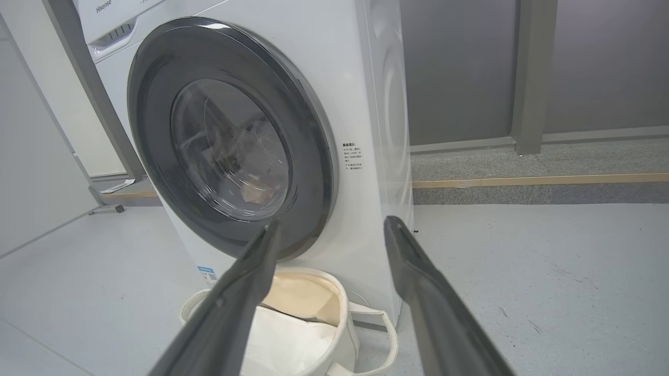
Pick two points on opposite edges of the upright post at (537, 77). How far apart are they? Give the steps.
Actual span ≈ 13.8 cm
Edges: (515, 76), (549, 78)
Span in pixels = sqrt((549 - 515)^2 + (78 - 76)^2) = 34 px
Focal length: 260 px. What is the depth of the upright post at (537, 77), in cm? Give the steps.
Distance = focal length * actual span / span in pixels = 260 * 13.8 / 34 = 105.5 cm
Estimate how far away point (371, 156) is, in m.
0.423
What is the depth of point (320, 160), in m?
0.413
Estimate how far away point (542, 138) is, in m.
1.170
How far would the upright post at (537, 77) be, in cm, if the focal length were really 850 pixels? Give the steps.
Distance = focal length * actual span / span in pixels = 850 * 13.8 / 34 = 345.0 cm
